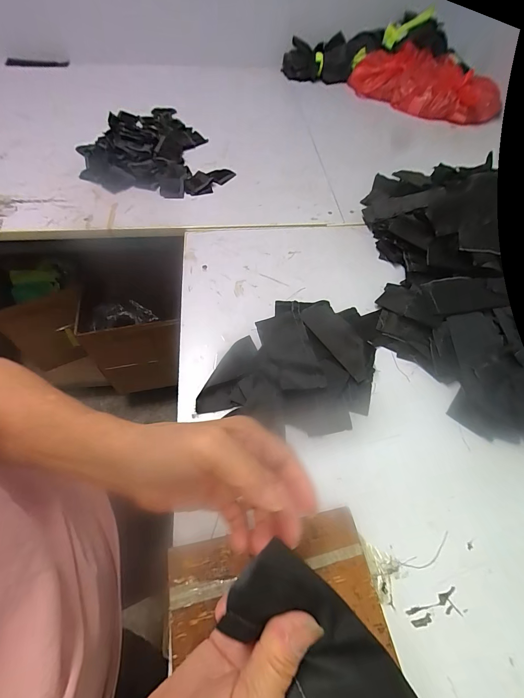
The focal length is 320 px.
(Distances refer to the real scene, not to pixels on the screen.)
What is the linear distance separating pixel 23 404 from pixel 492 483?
45.4 cm

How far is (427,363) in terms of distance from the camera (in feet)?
1.391

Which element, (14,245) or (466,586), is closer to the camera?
(466,586)

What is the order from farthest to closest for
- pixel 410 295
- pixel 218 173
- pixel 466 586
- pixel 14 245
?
1. pixel 218 173
2. pixel 14 245
3. pixel 410 295
4. pixel 466 586

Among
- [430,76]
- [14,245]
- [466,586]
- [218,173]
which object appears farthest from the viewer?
[430,76]

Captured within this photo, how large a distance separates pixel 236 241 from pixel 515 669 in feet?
1.955

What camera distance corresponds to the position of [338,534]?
0.992 feet

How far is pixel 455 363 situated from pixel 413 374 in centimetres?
5.4

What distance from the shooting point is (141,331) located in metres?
0.817

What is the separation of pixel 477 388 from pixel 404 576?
234 mm

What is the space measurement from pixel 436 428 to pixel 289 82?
1265mm

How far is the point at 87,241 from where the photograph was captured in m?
0.611

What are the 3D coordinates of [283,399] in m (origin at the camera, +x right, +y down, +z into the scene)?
(0.025, 0.059, 0.370)

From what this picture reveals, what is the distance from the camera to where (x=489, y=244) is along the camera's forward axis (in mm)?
483

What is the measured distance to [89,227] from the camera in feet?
1.904

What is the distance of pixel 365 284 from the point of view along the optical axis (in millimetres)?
505

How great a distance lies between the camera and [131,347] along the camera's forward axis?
0.843 meters

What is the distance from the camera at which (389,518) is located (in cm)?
32.2

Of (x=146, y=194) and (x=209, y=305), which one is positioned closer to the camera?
(x=209, y=305)

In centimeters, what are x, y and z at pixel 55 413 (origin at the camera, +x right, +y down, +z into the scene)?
(-14.6, 4.5, 22.2)

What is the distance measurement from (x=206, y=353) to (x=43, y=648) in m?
0.296

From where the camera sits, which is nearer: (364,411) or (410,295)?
(364,411)

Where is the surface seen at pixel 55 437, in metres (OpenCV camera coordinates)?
(-0.140, 0.060, 0.214)
